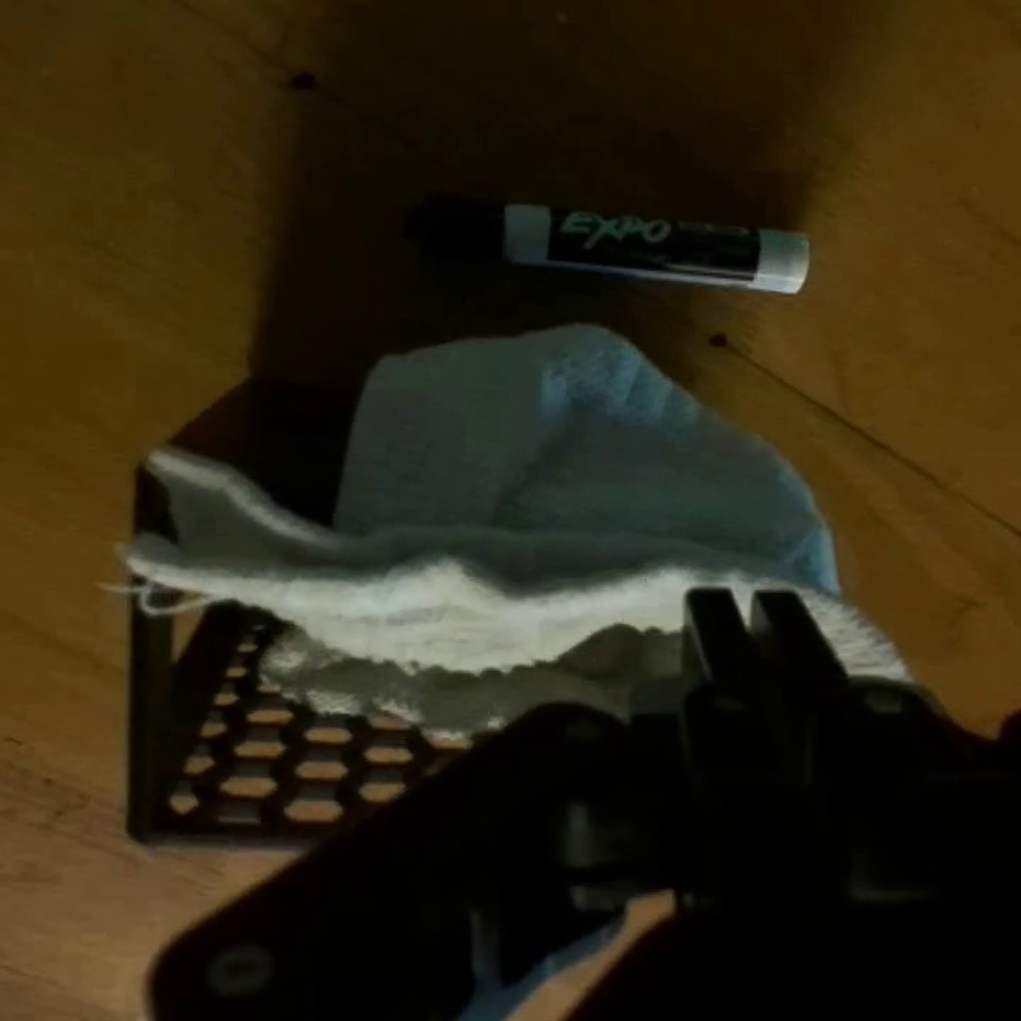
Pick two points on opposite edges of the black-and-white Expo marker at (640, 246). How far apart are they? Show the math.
Physical size ≈ 12.1 cm
Endpoints: (407, 222), (809, 265)
Size in the image = √((809 − 407)² + (265 − 222)²) = 404 px
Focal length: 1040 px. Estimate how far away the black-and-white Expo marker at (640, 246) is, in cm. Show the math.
Distance = focal length × physical size / size in the image = 1040 × 12.1 / 404 = 31.1 cm
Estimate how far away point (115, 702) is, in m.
0.341
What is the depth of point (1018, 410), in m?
0.355
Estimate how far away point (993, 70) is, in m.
0.324
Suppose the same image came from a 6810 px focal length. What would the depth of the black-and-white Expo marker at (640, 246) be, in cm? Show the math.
Distance = focal length × physical size / size in the image = 6810 × 12.1 / 404 = 204.0 cm
